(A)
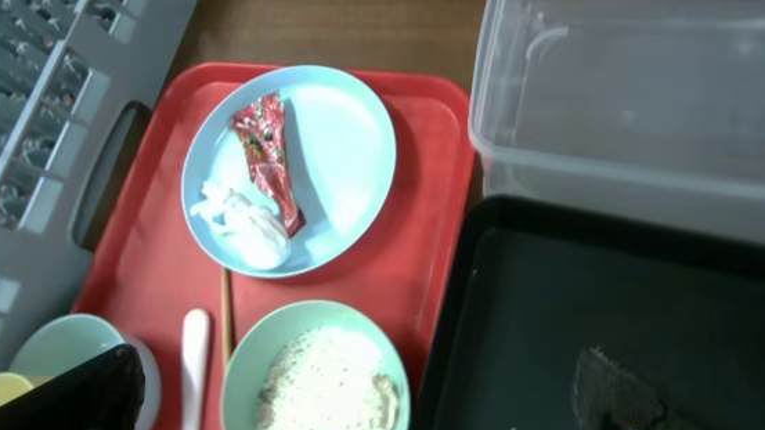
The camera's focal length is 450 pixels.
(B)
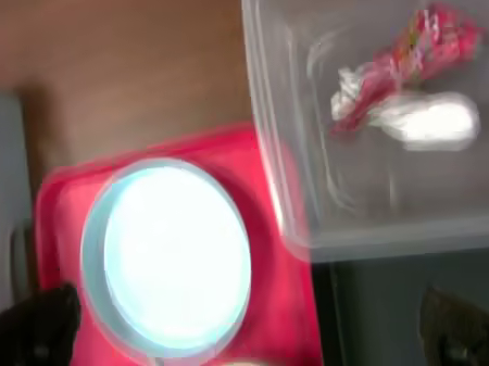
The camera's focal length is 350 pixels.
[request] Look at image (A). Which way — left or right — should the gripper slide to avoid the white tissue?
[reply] right
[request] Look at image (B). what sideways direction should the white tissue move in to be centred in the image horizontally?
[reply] left
